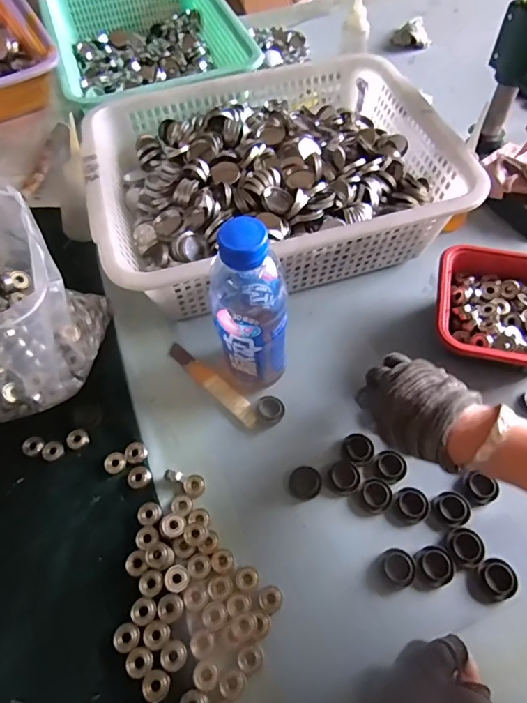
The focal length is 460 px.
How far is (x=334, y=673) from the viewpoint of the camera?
37.7cm

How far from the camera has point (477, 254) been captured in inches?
21.64

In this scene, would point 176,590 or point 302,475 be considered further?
point 302,475

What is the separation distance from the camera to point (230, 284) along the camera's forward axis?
38.8 centimetres

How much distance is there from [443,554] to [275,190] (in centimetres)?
40.7

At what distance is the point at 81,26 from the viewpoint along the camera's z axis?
2.875 ft

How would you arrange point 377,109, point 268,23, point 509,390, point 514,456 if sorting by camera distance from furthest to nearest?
point 268,23 > point 377,109 > point 509,390 > point 514,456

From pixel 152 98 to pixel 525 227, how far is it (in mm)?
534

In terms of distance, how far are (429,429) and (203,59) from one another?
788 millimetres

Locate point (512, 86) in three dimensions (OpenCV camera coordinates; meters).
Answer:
(0.330, -0.351, 0.612)

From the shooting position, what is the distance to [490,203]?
64.9 cm

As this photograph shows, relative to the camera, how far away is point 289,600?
406 mm

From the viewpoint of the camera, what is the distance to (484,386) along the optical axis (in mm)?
546

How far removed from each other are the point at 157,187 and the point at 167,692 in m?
0.517

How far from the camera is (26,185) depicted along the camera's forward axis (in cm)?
65.4

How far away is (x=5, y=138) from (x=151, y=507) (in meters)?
0.609

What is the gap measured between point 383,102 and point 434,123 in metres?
0.116

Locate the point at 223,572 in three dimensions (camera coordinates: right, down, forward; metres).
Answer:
(-0.036, 0.200, 0.419)

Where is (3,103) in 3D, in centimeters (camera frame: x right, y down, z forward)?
(-39.7, -37.9, 70.6)

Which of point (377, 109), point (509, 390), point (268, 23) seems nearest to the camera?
point (509, 390)

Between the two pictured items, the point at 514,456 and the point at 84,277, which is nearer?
the point at 514,456

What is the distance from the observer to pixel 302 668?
0.380 metres
